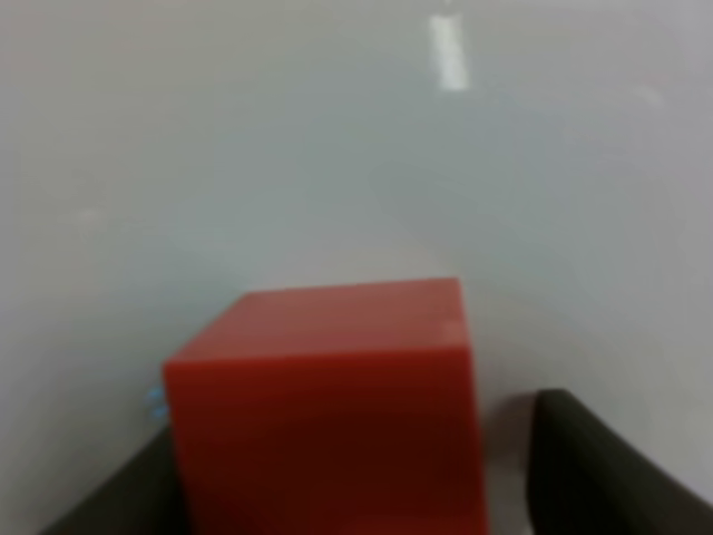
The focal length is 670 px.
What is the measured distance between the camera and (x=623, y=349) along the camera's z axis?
514 mm

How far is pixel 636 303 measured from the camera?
506 millimetres
